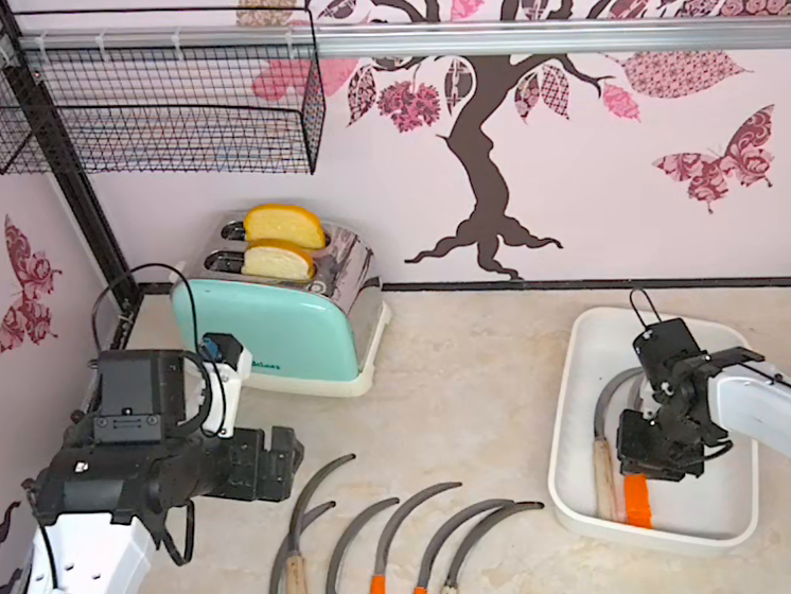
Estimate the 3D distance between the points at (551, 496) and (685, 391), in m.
0.239
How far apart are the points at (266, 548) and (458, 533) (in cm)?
23.9
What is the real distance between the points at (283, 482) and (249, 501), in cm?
3.4
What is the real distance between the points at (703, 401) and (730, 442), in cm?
10.5
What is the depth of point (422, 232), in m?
1.226
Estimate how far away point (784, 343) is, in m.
1.196
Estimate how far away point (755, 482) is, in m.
0.926
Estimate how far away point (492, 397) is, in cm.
110.6
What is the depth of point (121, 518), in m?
0.497
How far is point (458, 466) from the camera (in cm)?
103.0
